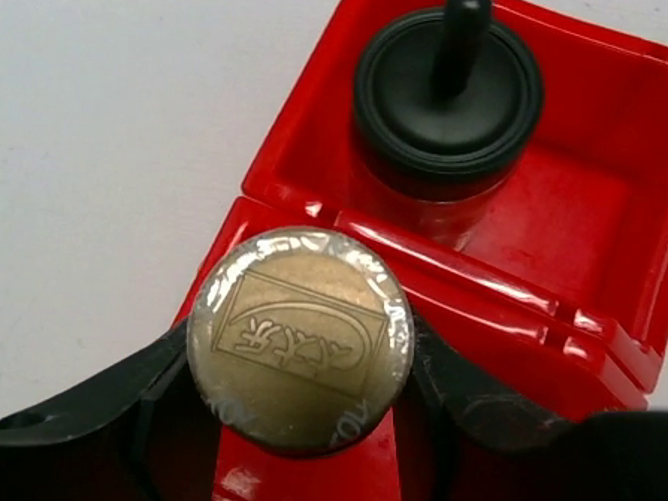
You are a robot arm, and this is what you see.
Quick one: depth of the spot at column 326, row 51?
Around 0.229 metres.
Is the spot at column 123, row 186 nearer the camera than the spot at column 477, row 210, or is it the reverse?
The spot at column 477, row 210.
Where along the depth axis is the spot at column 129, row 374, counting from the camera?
Around 0.096 metres.
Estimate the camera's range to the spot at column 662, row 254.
Around 0.240 metres.
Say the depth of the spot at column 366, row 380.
Around 0.089 metres.
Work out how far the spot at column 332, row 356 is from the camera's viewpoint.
Around 0.090 metres.
